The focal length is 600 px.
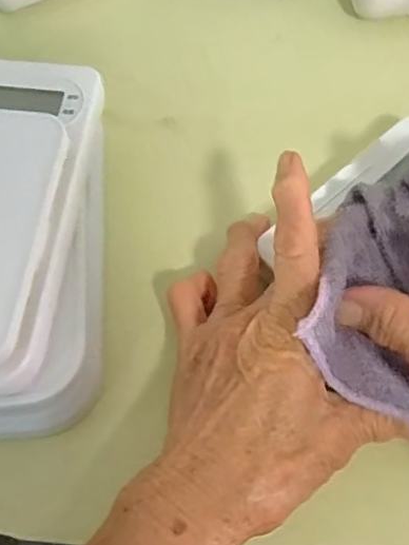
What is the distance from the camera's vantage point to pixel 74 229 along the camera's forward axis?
295 millimetres

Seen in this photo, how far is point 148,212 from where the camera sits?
34.1cm

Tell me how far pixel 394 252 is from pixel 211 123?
145 millimetres

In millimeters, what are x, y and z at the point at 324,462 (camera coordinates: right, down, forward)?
(48, 77, 247)

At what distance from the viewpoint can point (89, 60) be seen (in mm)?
396

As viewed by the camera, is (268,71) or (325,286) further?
(268,71)

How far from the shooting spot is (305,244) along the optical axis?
26.0 cm

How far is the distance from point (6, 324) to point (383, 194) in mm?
184

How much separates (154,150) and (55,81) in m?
0.072

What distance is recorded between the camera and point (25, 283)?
0.836 ft

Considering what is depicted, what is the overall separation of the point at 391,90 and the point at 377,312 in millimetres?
185

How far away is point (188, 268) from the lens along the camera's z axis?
0.331 meters

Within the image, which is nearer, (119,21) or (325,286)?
(325,286)

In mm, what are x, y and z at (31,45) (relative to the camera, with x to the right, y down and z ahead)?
(-115, -150, 397)

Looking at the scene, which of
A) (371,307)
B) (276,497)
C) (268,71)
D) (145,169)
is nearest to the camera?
(276,497)

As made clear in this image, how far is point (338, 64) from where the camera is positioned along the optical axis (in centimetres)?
39.2

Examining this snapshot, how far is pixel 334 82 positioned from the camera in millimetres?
385

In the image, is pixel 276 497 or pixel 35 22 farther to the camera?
pixel 35 22

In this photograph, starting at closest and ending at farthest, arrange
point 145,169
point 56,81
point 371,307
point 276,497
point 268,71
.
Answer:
point 276,497 → point 371,307 → point 56,81 → point 145,169 → point 268,71

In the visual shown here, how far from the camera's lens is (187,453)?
245mm

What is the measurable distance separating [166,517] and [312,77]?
28.2 cm

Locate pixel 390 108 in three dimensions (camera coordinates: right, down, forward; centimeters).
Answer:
(11.6, -10.3, 37.7)

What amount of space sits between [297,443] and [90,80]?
0.209 m
